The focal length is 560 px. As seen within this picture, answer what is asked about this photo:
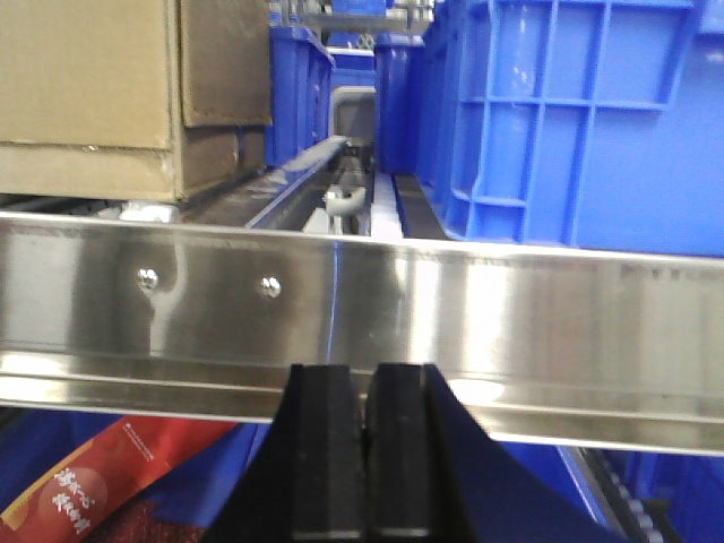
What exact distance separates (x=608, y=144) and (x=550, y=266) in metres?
0.089

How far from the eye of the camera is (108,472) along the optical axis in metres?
0.768

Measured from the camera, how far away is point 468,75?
1.071ft

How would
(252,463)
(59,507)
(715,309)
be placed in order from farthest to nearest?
1. (59,507)
2. (715,309)
3. (252,463)

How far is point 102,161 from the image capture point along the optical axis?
407mm

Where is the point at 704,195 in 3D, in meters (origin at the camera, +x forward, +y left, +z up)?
(0.300, -0.182, 0.030)

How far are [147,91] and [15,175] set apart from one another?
0.392 ft

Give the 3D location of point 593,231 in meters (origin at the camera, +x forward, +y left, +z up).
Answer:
(0.310, -0.127, 0.011)

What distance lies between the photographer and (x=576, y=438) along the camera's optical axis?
0.263m

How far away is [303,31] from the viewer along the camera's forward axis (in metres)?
0.717

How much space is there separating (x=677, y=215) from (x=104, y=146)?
1.221ft

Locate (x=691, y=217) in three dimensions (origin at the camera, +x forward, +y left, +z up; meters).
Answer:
(0.302, -0.176, 0.018)

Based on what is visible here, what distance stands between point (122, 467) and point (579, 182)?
2.447 feet

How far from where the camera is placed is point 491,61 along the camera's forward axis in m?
0.291

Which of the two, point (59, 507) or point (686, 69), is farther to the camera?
point (59, 507)

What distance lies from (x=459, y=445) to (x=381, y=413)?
0.059 feet

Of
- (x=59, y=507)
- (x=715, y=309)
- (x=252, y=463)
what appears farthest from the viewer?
(x=59, y=507)

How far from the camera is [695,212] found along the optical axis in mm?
301

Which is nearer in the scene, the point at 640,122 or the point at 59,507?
the point at 640,122

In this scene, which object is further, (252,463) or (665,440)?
(665,440)

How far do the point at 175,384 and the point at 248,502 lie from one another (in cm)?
21.0

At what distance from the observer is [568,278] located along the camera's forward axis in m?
0.253

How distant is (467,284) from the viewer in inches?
10.03
